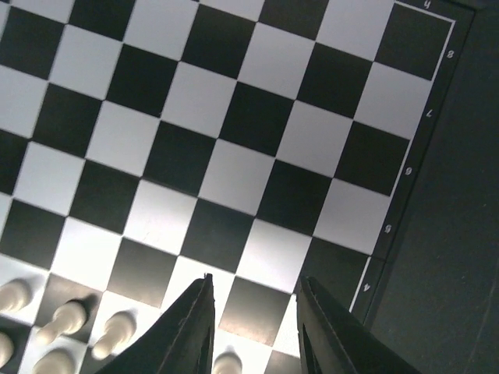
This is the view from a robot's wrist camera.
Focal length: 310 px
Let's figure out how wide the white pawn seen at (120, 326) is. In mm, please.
12 mm
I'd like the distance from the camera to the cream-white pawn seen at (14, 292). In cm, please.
15.7 cm
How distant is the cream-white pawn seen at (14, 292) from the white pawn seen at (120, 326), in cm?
5.8 cm
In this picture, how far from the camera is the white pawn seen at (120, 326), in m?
0.158 m
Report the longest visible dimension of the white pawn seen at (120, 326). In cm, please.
2.6 cm
